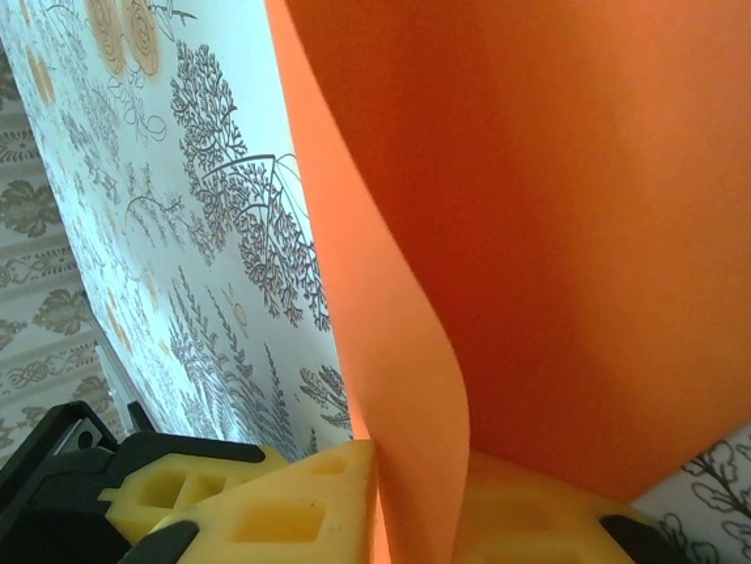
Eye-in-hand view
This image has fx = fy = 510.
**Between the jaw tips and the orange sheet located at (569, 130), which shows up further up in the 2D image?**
the orange sheet located at (569, 130)

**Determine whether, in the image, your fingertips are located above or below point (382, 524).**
above

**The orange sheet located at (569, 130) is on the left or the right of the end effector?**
right

